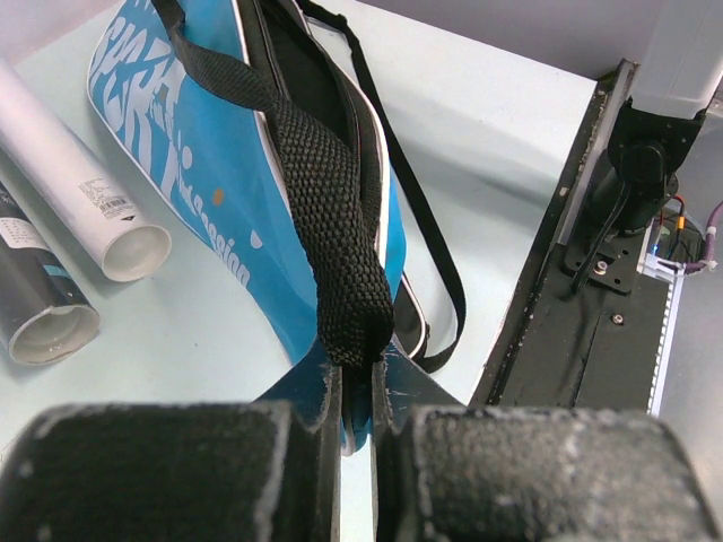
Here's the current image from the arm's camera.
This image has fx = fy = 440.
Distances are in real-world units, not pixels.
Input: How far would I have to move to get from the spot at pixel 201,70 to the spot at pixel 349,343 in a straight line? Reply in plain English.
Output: The direct distance between the spot at pixel 201,70 and the spot at pixel 349,343 works out to 13.3 centimetres.
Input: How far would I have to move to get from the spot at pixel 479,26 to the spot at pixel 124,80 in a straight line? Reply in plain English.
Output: The direct distance between the spot at pixel 479,26 and the spot at pixel 124,80 works out to 54.8 centimetres.
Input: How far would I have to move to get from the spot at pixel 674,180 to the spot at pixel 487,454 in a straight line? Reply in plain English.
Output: The direct distance between the spot at pixel 674,180 and the spot at pixel 487,454 works out to 49.5 centimetres.
